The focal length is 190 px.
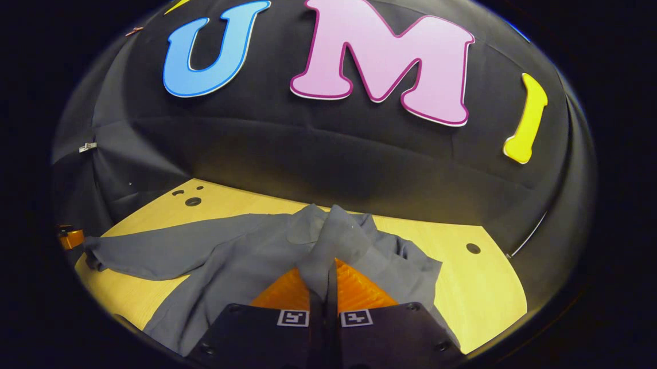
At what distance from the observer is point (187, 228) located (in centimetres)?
32.1

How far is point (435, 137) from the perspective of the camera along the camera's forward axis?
0.337m

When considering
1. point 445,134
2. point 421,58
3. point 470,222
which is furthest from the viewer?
point 470,222

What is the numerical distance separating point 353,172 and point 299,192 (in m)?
0.158

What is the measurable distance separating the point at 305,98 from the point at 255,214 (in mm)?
332

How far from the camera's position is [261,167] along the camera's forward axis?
45.0 centimetres

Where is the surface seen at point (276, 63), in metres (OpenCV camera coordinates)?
(-0.100, -0.272, 0.281)

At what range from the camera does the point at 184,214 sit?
0.367 meters

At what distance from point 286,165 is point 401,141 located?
272 mm

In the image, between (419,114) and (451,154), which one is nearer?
(419,114)

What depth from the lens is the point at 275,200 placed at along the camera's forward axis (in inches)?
19.94

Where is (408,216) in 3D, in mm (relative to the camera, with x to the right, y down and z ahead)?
(233, 106, 497)

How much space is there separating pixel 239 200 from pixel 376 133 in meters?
0.408

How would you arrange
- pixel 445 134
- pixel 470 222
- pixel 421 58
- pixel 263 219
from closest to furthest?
pixel 421 58
pixel 445 134
pixel 263 219
pixel 470 222

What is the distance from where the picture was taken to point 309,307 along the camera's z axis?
75 mm

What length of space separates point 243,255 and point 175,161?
0.458 meters

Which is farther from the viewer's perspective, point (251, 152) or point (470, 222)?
point (470, 222)

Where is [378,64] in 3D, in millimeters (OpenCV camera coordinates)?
(94, -248, 260)

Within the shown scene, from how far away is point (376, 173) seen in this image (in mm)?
418

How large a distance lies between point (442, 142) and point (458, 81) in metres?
0.165

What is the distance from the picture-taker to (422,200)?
454 millimetres

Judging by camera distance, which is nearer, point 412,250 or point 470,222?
point 412,250

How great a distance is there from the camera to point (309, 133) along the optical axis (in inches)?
14.71
